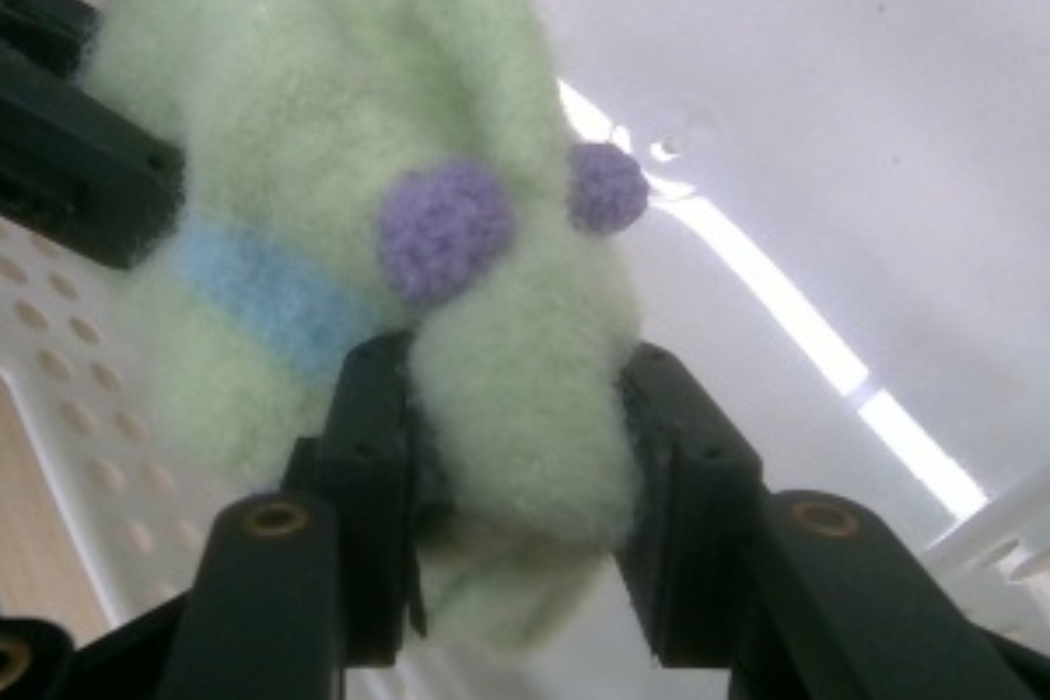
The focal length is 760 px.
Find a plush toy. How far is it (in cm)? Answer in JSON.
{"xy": [404, 204], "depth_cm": 8.4}
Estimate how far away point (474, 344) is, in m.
0.081
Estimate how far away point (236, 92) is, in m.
0.085
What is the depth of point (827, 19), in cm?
16.7
